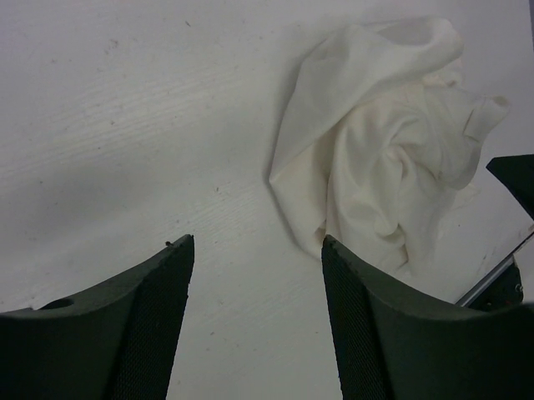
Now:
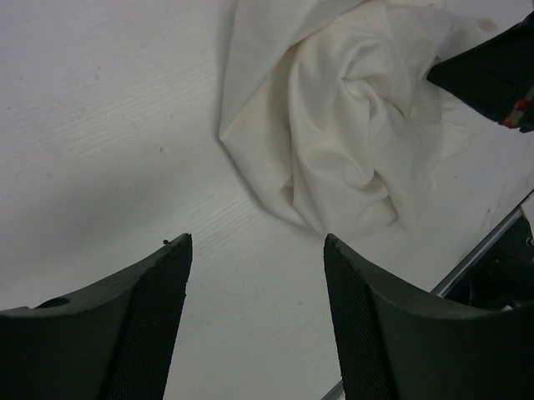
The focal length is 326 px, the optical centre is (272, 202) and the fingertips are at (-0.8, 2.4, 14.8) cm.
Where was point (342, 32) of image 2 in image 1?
[387, 106]
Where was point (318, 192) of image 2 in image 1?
[348, 237]
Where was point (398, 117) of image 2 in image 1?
[423, 177]
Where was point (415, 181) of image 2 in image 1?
[429, 233]
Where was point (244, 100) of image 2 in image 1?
[295, 153]
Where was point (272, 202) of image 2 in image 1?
[306, 242]
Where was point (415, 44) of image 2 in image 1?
[446, 120]
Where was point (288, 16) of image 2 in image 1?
[347, 92]
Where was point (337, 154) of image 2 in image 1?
[369, 207]
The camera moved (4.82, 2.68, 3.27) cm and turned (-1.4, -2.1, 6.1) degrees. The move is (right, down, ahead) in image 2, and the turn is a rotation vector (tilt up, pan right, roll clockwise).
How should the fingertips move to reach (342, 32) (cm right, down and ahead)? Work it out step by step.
In image 1: (387, 106)
Lens distortion: small
Corrected for the turn = (387, 106) rotated by (1.4, 2.1, -6.1) degrees = (390, 83)
Parallax in y = 83 − 32 = 51 px
Pixels from centre = 83 − 202 = -119 px
Depth = (focal length × move down − pixels from centre × move ahead) / parallax = (326 × 2.68 − (-119) × 3.27) / 51 = (873.68 − (-389.13)) / 51 = 1262.81 / 51 = 24.8 cm
Right of the camera ≈ 5.4 cm
Down from the camera ≈ -13.1 cm
From the fingertips = (right, down, depth) − fingertips = (5.4, -13.1, 24.8) − (-0.8, 2.4, 14.8) = (6.2, -15.5, 10.0) cm
Would the fingertips close on that exact spot? no
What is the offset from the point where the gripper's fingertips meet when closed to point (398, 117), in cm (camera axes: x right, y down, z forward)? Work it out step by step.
In image 1: (423, 177)
Lens distortion: small
Corrected for the turn = (423, 177) rotated by (1.4, 2.1, -6.1) degrees = (434, 152)
Parallax in x = 434 − 398 = 36 px
Pixels from centre = 434 − 272 = 162 px
Depth = (focal length × move right − pixels from centre × move ahead) / parallax = (326 × 4.82 − 162 × 3.27) / 36 = (1571.32 − 529.74) / 36 = 1041.58 / 36 = 28.9 cm
Right of the camera ≈ 11.2 cm
Down from the camera ≈ -7.7 cm
From the fingertips = (right, down, depth) − fingertips = (11.2, -7.7, 28.9) − (-0.8, 2.4, 14.8) = (12.0, -10.1, 14.1) cm
Would the fingertips close on that exact spot? no
